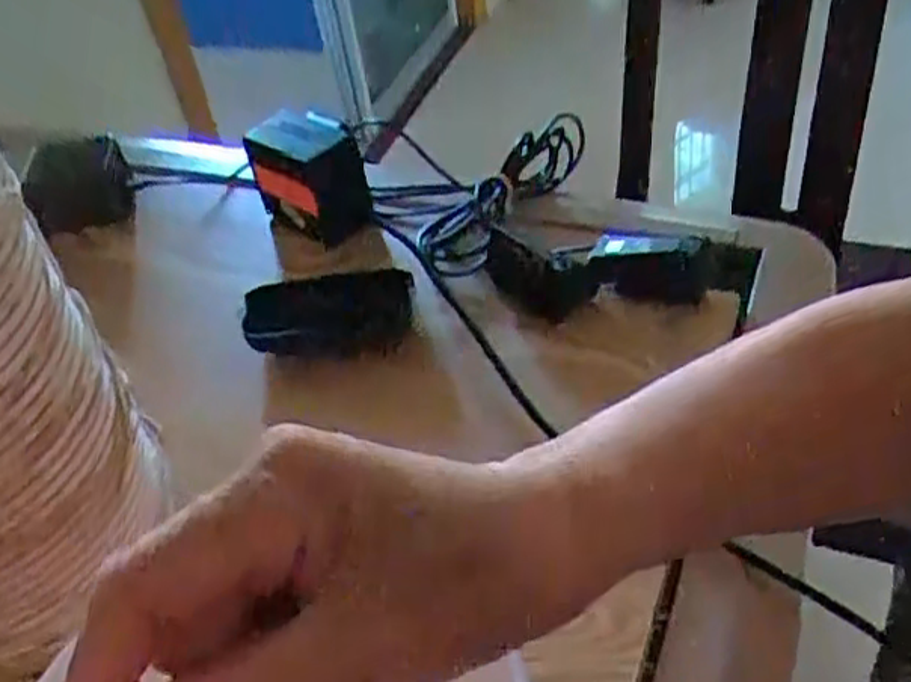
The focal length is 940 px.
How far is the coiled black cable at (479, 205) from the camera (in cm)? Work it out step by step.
Edge pixels: (370, 187), (558, 187)
Physical size ≈ 13.8 cm
Size in pixels = 558 − 370 = 188 px
Distance from the camera = focal length × physical size ÷ size in pixels = 940 × 13.8 ÷ 188 = 69.0 cm
